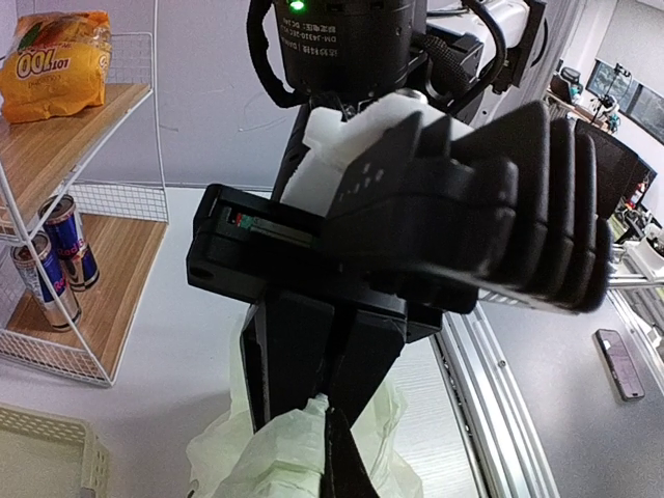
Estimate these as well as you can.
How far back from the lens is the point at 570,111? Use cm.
225.2
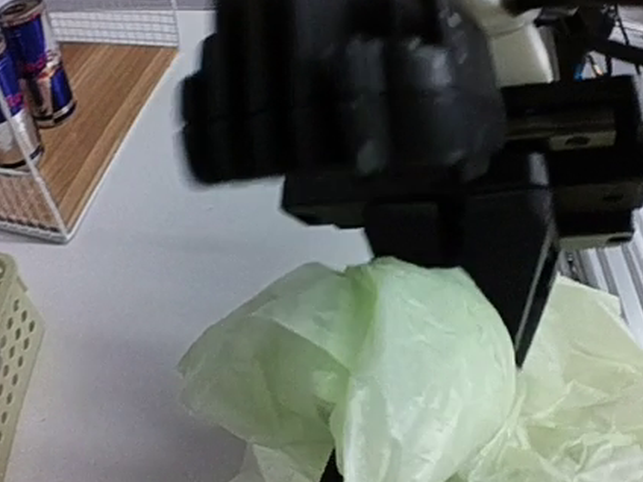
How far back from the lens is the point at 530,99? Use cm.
11.3
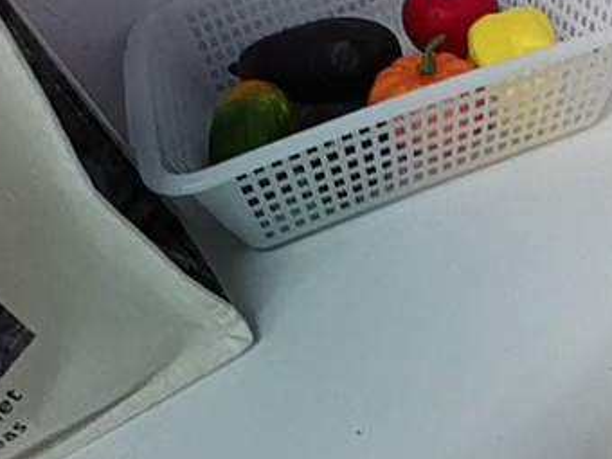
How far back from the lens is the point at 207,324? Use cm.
35.7
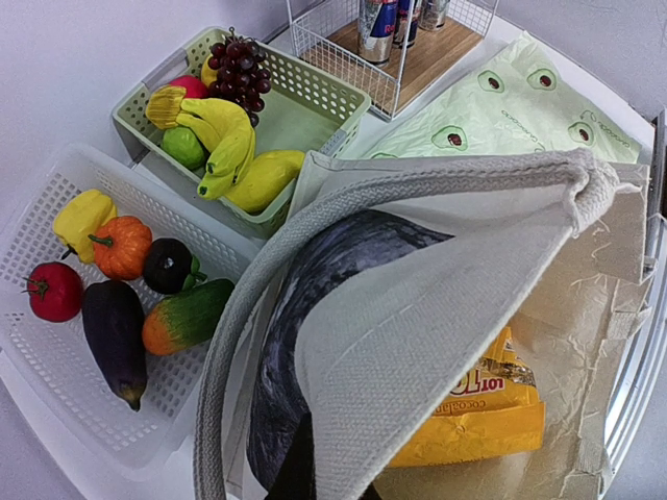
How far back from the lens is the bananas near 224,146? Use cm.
30.4
